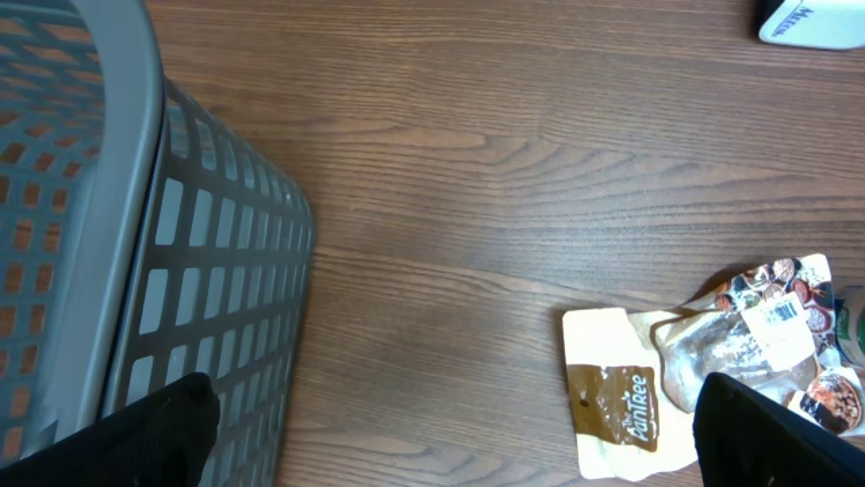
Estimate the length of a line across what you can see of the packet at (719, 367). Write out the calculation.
Real span ~ 19.9 cm
Edges: (571, 399), (835, 343)
Span in pixels = sqrt((835 - 571)**2 + (399 - 343)**2) = 270 px
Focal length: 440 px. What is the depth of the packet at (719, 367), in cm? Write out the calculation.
Distance = focal length * real span / span in pixels = 440 * 19.9 / 270 = 32.4 cm
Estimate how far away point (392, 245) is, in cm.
40.7
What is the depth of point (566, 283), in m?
0.387
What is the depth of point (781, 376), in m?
0.331
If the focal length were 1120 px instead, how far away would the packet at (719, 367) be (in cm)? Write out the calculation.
Distance = focal length * real span / span in pixels = 1120 * 19.9 / 270 = 82.5 cm
